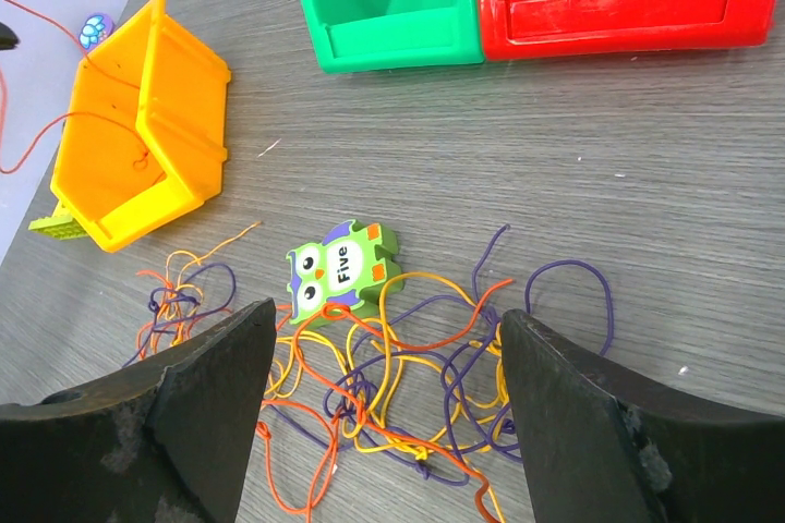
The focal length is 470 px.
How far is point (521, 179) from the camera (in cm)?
24.6
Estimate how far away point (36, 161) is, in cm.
65.5
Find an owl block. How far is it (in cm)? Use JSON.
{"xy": [342, 267], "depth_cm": 26.6}
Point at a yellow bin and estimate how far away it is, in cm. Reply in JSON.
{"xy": [128, 206], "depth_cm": 36.8}
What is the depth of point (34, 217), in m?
0.58
